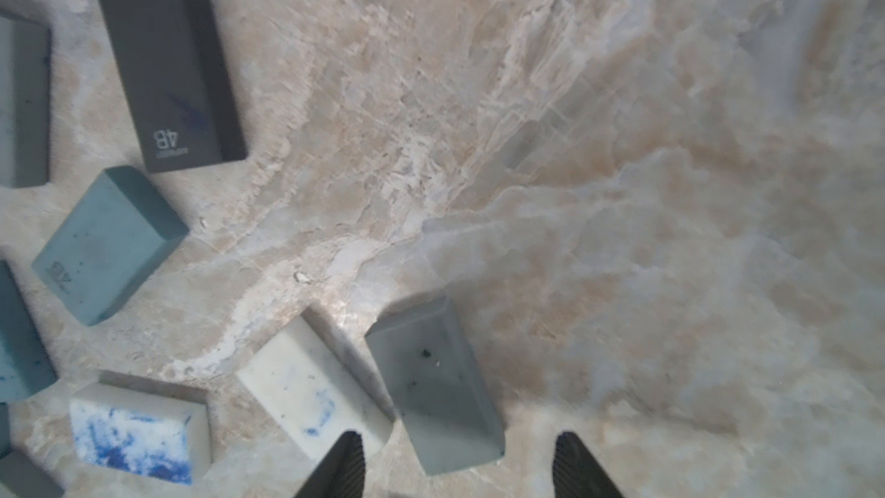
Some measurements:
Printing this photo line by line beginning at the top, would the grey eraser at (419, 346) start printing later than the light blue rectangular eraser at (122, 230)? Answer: Yes
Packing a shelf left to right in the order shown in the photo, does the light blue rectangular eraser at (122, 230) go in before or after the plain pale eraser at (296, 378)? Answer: Before
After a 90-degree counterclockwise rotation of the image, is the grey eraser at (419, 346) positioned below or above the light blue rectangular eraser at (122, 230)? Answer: Above
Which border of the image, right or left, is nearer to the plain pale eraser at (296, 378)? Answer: Left
